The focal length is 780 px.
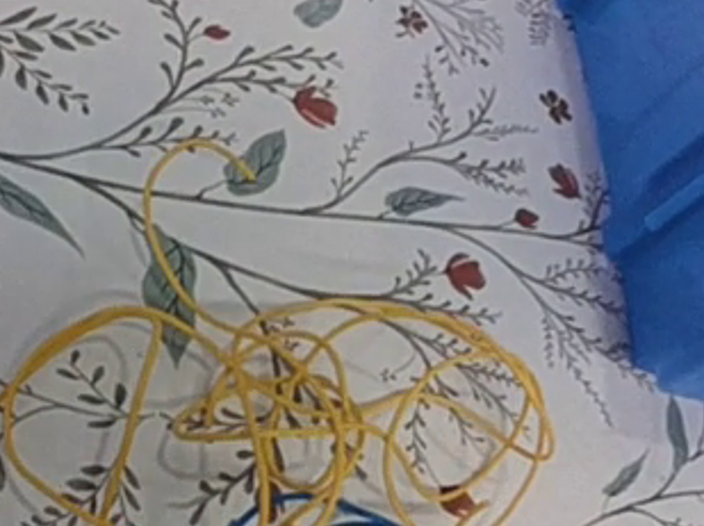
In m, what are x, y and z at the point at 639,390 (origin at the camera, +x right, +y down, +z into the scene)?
(0.105, 0.044, 0.267)

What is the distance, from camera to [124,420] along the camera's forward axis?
183 mm

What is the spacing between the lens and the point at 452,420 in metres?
0.23

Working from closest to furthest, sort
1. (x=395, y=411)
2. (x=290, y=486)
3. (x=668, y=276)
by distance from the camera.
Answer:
(x=290, y=486)
(x=395, y=411)
(x=668, y=276)

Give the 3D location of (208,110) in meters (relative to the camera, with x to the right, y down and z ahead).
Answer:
(-0.044, -0.048, 0.238)

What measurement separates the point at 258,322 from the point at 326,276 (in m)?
0.03

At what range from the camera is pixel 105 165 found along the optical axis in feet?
0.70

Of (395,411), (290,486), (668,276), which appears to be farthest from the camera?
(668,276)

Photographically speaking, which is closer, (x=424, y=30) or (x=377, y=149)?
(x=377, y=149)

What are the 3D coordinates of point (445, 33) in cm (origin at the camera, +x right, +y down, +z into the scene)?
(4.0, -9.3, 30.8)

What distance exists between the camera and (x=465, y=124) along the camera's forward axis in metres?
0.29

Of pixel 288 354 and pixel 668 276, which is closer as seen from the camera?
pixel 288 354

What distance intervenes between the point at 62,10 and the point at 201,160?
0.07 m

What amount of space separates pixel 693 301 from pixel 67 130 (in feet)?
0.65

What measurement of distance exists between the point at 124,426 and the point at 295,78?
0.14 metres

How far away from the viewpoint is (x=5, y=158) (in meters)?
0.20

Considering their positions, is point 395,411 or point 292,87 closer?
point 395,411

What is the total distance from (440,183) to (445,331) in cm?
5.6

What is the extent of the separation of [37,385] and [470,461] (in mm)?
124

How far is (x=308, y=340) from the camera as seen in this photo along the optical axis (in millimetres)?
205

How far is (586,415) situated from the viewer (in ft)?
0.82

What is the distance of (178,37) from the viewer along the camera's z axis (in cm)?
24.7

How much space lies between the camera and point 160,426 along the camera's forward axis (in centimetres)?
18.7
